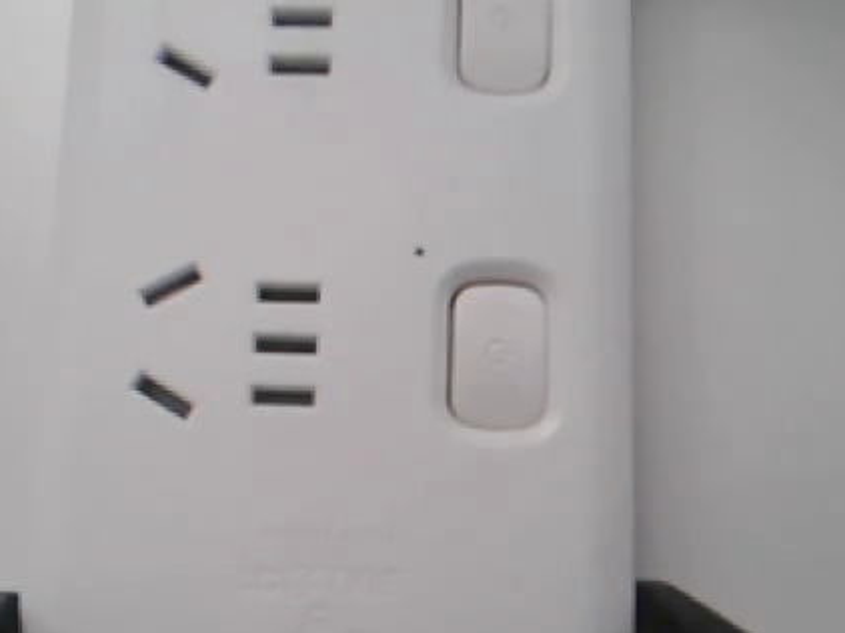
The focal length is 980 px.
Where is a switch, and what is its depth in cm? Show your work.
Location: (497, 319)
Endpoints: (496, 429), (500, 285)
Size in the image = √((500 − 496)² + (429 − 285)²) = 144 px
Physical size ≈ 1.7 cm
Depth = focal length × physical size / size in the image = 980 × 1.7 / 144 = 11.6 cm
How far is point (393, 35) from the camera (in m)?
0.119
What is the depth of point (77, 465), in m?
0.113
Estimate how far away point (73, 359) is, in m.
0.116
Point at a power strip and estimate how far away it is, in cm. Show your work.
Location: (331, 551)
Endpoints: (47, 397), (629, 397)
Size in the image = 629 − 47 = 582 px
Physical size ≈ 6.7 cm
Depth = focal length × physical size / size in the image = 980 × 6.7 / 582 = 11.3 cm
